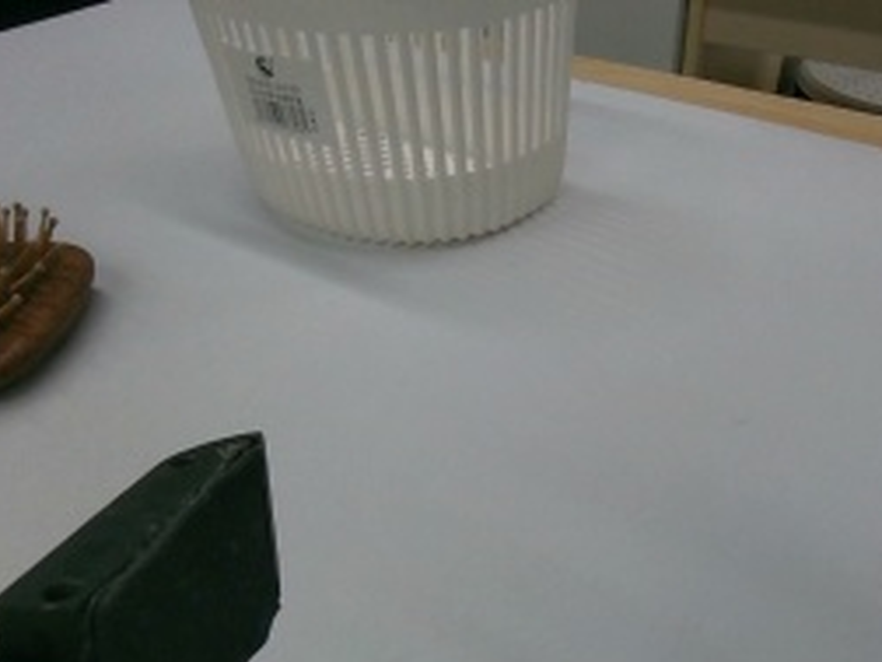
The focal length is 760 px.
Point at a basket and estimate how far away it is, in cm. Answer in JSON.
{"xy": [397, 96], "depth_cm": 26.4}
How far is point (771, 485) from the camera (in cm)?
21.3
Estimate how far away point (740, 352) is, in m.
0.257
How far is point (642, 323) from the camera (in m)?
0.269
